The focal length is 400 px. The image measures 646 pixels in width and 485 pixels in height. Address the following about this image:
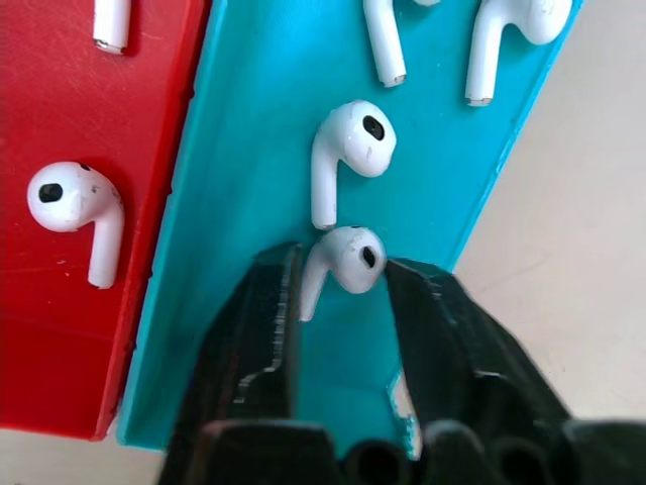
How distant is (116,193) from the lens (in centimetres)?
9.5

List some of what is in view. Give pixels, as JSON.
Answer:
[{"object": "teal tray", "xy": [250, 251]}]

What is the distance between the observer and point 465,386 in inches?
2.51

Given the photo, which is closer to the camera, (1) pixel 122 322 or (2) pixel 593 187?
(1) pixel 122 322

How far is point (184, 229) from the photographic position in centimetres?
8.8

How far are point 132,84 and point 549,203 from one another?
0.375 ft

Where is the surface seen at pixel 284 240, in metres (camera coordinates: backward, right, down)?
(-0.104, -0.009, 0.000)

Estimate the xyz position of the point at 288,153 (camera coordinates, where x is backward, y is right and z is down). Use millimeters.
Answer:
(-96, -7, -21)

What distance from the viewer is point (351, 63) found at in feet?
0.30

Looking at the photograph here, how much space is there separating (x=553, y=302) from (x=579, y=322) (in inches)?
0.55

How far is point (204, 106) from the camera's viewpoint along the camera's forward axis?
7.4 centimetres

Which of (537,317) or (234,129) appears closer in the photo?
(234,129)

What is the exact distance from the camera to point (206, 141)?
8.3 cm

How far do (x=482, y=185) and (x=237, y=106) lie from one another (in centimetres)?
6.6

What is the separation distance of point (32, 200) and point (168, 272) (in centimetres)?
3.3

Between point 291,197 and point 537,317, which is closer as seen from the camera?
point 291,197

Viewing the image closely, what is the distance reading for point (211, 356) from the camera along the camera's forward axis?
0.06 meters

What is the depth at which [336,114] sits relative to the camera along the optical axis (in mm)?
89
